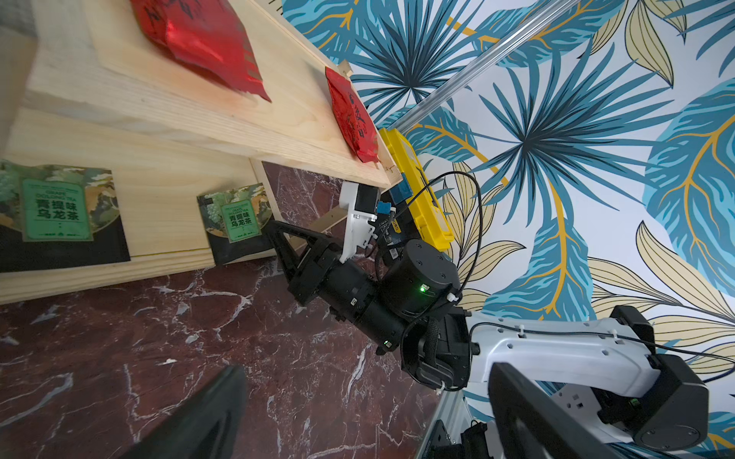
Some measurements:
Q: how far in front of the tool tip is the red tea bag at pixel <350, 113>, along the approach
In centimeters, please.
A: 23.1 centimeters
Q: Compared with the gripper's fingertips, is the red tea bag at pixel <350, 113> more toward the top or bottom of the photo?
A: top
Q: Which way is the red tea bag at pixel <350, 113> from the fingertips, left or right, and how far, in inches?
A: left 0.7 inches
